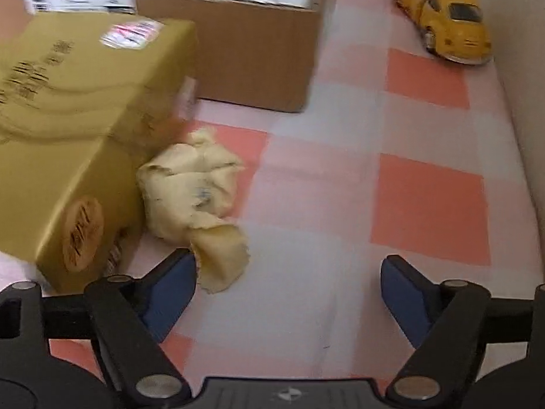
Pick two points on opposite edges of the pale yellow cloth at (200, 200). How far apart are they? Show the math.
Actual size ≈ 5.1 cm
Edges: (159, 154), (248, 253)
Size in pixels = √((248 − 159)² + (253 − 154)²) = 133 px
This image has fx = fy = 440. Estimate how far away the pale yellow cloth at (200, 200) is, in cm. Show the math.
Distance = focal length × actual size / size in pixels = 440 × 5.1 / 133 = 16.9 cm
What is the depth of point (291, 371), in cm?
13.7
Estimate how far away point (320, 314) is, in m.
0.153
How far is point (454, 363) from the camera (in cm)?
6.1
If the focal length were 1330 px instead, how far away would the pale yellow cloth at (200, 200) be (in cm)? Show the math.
Distance = focal length × actual size / size in pixels = 1330 × 5.1 / 133 = 51.0 cm
